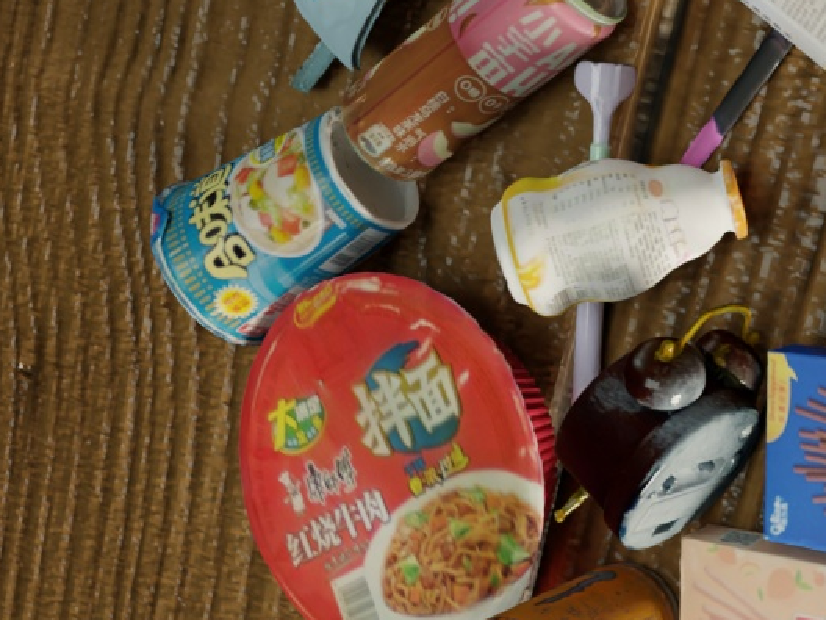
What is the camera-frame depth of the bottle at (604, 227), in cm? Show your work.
Edges: (495, 255), (742, 198)
Physical size across the line of sight ≈ 11.2 cm
Apparent size = √((742 - 495)² + (255 - 198)²) = 253 px
Focal length ≈ 1440 px
Distance from the camera = focal length · physical size / apparent size = 1440 · 11.2 / 253 = 63.7 cm
